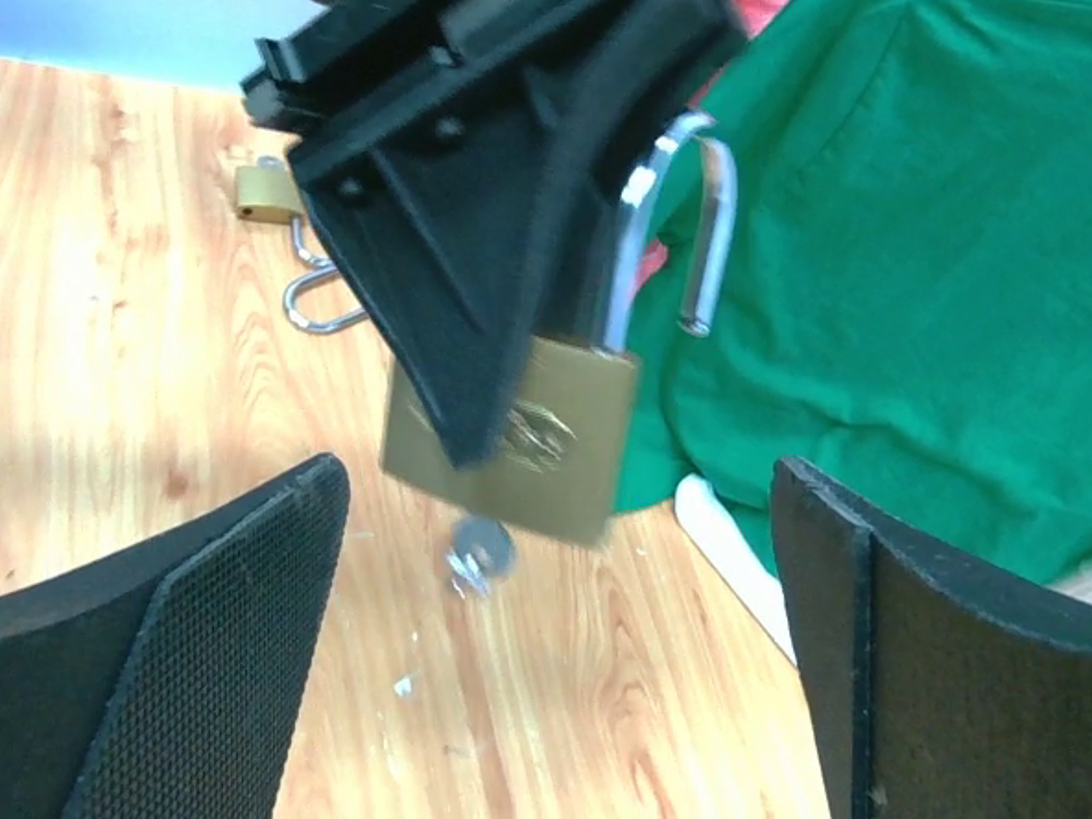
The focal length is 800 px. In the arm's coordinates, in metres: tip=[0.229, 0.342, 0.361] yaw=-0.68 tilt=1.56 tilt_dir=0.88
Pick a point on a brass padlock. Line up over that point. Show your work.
Brass padlock: pixel (541, 487)
Where the gripper would land: (259, 807)
Offset right in the image ≈ 0.010 m
Offset up in the image ≈ 0.017 m
Image right, in the arm's axes = (cos(yaw), sin(yaw)) = (cos(-0.68), sin(-0.68)) = (0.778, -0.629)
Image up, in the arm's axes = (-sin(yaw), cos(yaw)) = (0.629, 0.778)
Move = offset right · image right + offset up · image up = 0.010 · (0.778, -0.629) + 0.017 · (0.629, 0.778) = (0.018, 0.007) m
New position = tip + move = (0.229, 0.342) + (0.018, 0.007) = (0.247, 0.349) m
Distance to move = √(0.018² + 0.007²) = 0.019 m
Lined up before moving (within 0.02 m)? 0.019 < 0.02, so yes
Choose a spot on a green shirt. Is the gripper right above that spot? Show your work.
Green shirt: pixel (1044, 331)
Where the gripper would land: (259, 807)
Offset right in the image ≈ 0.324 m
Offset up in the image ≈ 0.221 m
Image right, in the arm's axes = (cos(yaw), sin(yaw)) = (cos(-0.68), sin(-0.68)) = (0.778, -0.629)
Image up, in the arm's axes = (-sin(yaw), cos(yaw)) = (0.629, 0.778)
Move = offset right · image right + offset up · image up = 0.324 · (0.778, -0.629) + 0.221 · (0.629, 0.778) = (0.391, -0.032) m
New position = tip + move = (0.229, 0.342) + (0.391, -0.032) = (0.620, 0.310) m
Distance to move = √(0.391² + (-0.032)²) = 0.392 m
Lined up (within 0.02 m)? 0.392 ≥ 0.02, so no
